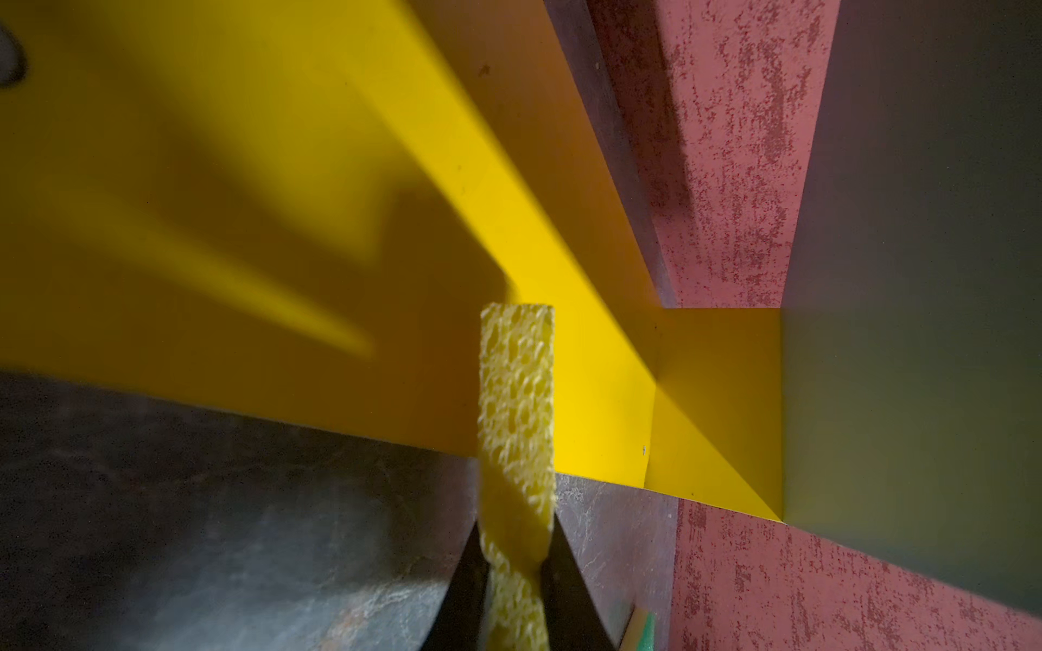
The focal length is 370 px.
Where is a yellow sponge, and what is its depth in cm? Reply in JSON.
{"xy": [515, 604], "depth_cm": 7.4}
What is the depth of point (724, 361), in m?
0.399
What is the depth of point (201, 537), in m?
0.079
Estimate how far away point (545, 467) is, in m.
0.076
